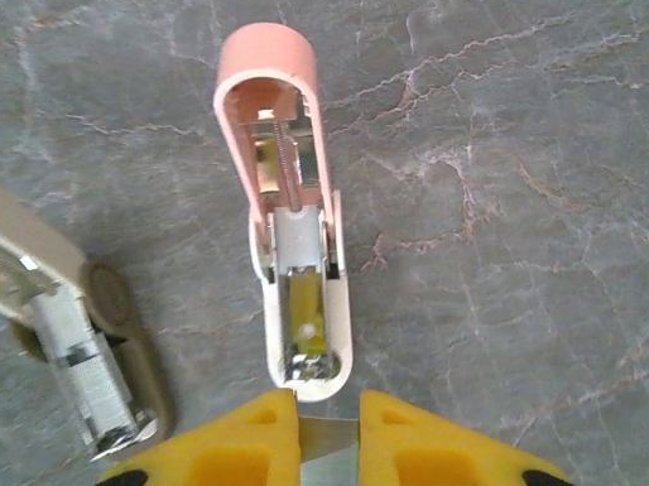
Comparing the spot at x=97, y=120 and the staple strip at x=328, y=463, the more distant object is the spot at x=97, y=120.
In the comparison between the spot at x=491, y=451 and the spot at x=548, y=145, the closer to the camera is the spot at x=491, y=451.
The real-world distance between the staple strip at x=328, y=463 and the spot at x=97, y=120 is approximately 6 inches.
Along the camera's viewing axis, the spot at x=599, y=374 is 6 inches out.
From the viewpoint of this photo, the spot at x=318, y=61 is 7 inches away.
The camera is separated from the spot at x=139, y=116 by 7 inches.
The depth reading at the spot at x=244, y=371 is 7 inches.
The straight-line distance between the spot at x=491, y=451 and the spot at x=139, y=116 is 6 inches.
